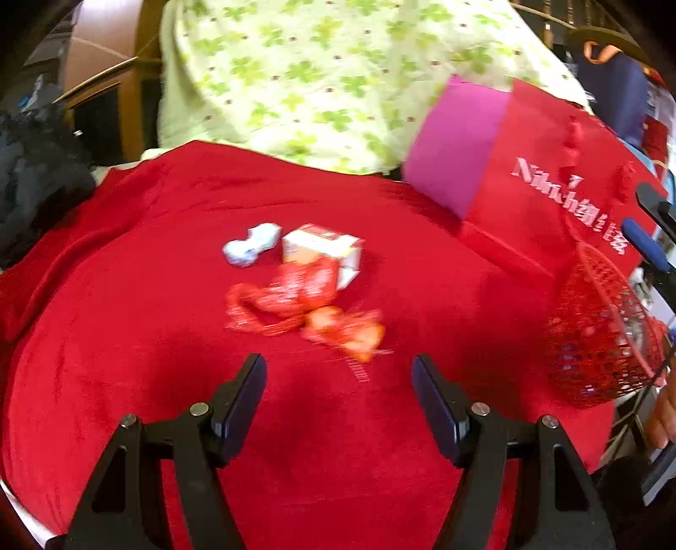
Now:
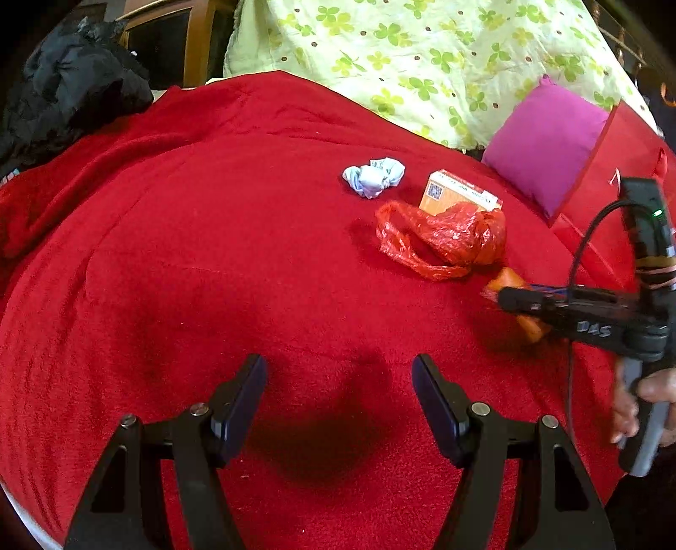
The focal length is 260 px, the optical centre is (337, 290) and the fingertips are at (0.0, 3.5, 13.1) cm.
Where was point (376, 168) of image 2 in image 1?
[249, 239]
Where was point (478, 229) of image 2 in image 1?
[301, 286]
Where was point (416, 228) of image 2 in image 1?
[252, 297]
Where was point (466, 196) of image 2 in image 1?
[315, 248]
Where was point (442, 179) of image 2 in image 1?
[298, 237]
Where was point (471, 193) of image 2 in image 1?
[322, 243]
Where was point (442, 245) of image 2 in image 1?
[270, 308]
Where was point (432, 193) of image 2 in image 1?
[291, 252]
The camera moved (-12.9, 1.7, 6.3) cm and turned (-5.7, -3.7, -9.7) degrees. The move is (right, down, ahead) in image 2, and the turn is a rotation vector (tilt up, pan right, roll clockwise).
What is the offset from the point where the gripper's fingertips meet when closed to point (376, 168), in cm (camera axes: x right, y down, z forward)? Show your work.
Match in image 1: (249, 239)
Lens distortion: too large to triangulate
Estimated depth ≈ 25.1 cm
Right of the camera ≈ 4.1 cm
Down from the camera ≈ -12.8 cm
Offset = (right, down, depth) − fingertips = (4.1, -12.8, 25.1) − (0.0, 3.5, 13.1) = (4.1, -16.3, 12.0) cm
Between the fingers? no
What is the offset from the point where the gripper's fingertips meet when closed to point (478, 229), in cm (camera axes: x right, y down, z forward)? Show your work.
Match in image 1: (301, 286)
Lens distortion: too large to triangulate
Estimated depth ≈ 18.3 cm
Right of the camera ≈ 11.3 cm
Down from the camera ≈ -4.9 cm
Offset = (right, down, depth) − fingertips = (11.3, -4.9, 18.3) − (0.0, 3.5, 13.1) = (11.3, -8.4, 5.2) cm
Between the fingers? no
